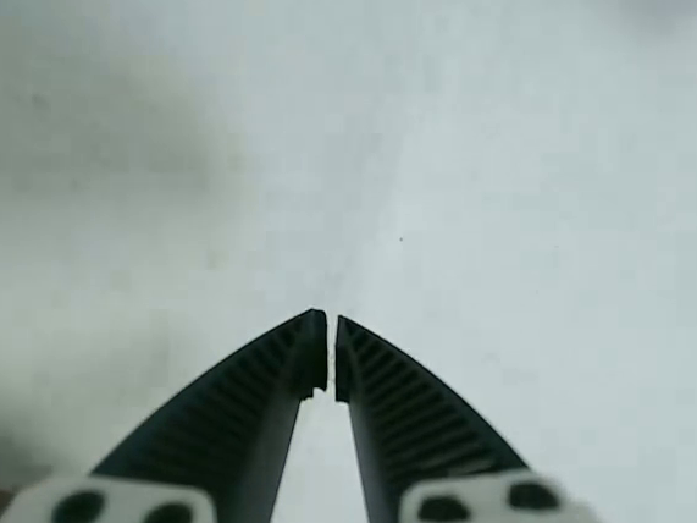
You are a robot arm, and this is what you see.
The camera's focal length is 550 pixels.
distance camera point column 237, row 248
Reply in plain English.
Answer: Approximately 17.0 cm.
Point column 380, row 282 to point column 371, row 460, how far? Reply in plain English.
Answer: That's roughly 9.5 cm.
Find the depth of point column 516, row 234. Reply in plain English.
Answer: 18.8 cm from the camera.
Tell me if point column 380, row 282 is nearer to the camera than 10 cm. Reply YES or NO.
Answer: NO
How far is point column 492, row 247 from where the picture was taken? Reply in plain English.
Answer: It's 18.7 cm away.
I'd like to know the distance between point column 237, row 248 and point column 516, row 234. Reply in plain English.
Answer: Looks like 9.4 cm.
